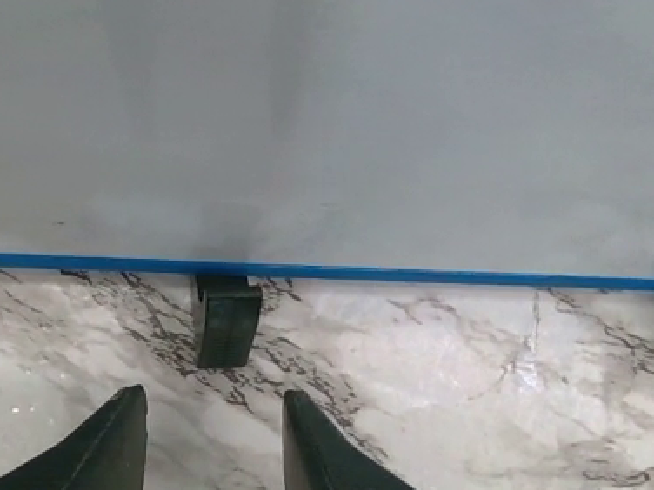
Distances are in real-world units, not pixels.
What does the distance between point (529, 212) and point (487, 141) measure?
32 mm

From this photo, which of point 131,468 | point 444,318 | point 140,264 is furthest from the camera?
point 444,318

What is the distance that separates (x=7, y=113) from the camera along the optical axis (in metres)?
0.115

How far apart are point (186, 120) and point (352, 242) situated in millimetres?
59

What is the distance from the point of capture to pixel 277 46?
0.347 feet

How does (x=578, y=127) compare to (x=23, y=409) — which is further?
(x=23, y=409)

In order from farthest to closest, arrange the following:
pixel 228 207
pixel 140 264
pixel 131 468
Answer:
1. pixel 140 264
2. pixel 228 207
3. pixel 131 468

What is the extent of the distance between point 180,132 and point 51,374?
82 millimetres

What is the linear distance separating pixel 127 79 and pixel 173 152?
2.1 centimetres

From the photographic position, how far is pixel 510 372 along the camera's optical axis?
200mm

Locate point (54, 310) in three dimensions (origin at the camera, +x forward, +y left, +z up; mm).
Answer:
(170, 71, -17)

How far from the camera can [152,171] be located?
13.4 cm

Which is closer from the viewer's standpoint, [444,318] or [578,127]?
[578,127]

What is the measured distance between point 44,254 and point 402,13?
0.106m

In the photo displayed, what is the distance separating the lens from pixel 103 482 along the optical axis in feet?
0.322

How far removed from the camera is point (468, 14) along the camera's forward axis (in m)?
0.103

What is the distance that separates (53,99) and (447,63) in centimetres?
6.5

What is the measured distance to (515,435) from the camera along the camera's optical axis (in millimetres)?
198

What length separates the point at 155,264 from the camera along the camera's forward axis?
0.561ft

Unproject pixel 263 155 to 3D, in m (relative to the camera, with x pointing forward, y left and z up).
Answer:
(0.132, 0.012, 0.017)

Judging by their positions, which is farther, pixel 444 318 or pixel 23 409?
pixel 444 318

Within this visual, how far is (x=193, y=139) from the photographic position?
126 mm

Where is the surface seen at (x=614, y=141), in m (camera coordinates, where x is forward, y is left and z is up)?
(0.136, -0.053, 0.019)
